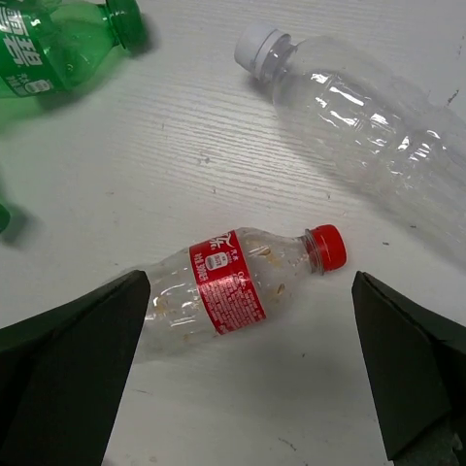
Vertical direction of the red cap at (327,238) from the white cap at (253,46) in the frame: down
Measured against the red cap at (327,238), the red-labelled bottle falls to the left in the image.
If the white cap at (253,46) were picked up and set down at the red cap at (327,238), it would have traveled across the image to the right.
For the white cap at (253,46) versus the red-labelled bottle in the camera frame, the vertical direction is up.
